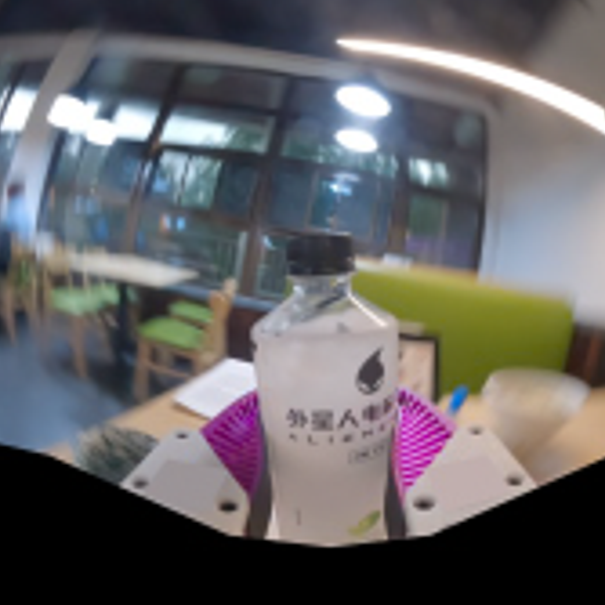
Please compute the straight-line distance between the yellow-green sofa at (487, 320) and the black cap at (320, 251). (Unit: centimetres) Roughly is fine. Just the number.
125

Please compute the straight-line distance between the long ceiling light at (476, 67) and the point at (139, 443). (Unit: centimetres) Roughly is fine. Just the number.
135

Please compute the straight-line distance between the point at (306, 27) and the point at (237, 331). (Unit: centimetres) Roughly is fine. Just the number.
299

